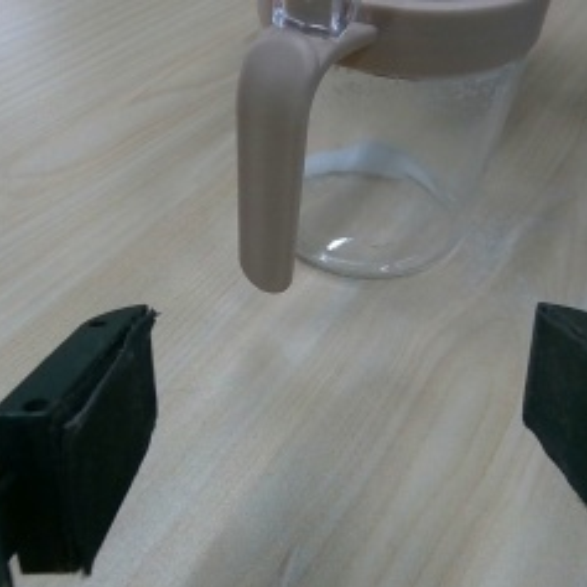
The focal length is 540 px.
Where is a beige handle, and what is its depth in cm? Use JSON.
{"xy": [291, 58], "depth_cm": 11.4}
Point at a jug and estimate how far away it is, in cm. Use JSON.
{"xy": [362, 149], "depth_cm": 15.5}
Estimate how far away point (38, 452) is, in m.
0.064
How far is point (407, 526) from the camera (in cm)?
13.8
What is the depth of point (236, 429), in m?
0.153
